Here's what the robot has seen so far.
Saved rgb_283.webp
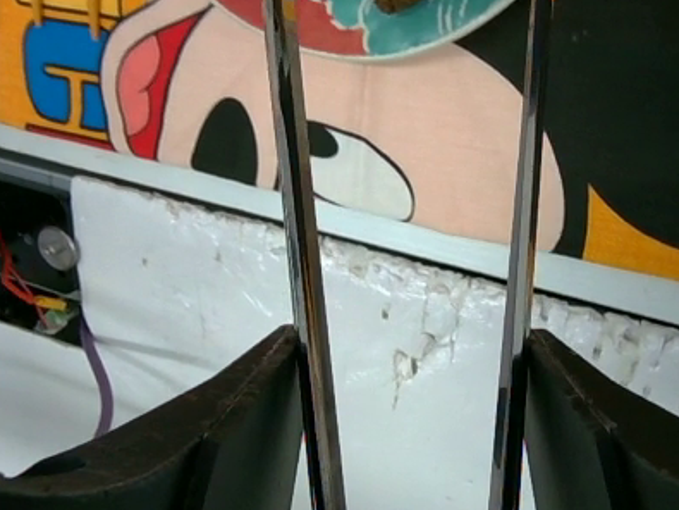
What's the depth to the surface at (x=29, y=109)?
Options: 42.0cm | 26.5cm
42.0cm
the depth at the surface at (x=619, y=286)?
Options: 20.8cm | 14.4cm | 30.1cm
30.1cm
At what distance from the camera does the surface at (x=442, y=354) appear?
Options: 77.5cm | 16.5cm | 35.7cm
35.7cm
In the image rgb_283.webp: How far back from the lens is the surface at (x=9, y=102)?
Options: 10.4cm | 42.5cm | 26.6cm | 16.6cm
42.5cm
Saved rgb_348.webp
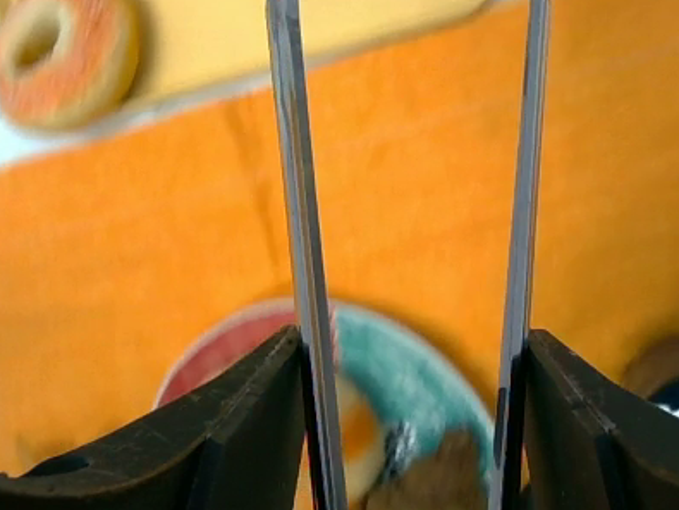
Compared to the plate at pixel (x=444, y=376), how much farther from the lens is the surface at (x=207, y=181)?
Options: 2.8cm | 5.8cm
5.8cm
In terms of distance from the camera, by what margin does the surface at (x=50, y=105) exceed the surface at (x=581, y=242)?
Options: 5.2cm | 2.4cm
5.2cm
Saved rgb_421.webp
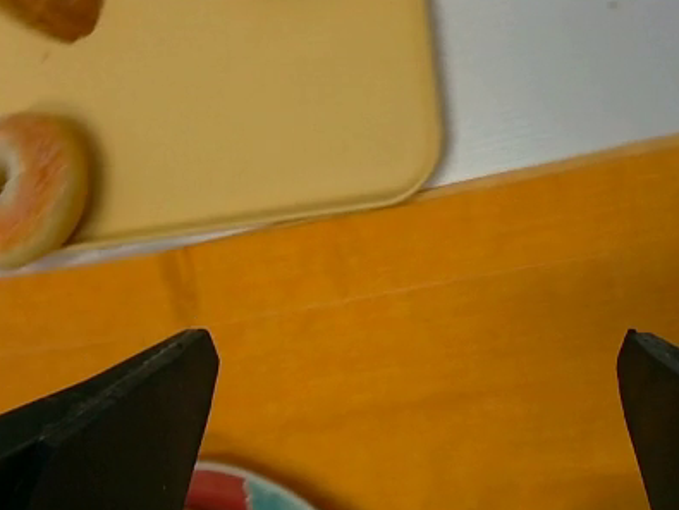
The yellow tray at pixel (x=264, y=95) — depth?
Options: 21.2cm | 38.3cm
38.3cm
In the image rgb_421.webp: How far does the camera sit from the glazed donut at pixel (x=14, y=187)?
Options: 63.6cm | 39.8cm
39.8cm
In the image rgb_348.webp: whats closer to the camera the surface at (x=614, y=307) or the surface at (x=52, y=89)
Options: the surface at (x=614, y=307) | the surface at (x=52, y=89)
the surface at (x=614, y=307)
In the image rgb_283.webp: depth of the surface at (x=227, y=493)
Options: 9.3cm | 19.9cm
9.3cm
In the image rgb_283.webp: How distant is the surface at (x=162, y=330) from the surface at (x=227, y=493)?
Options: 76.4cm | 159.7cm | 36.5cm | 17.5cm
36.5cm
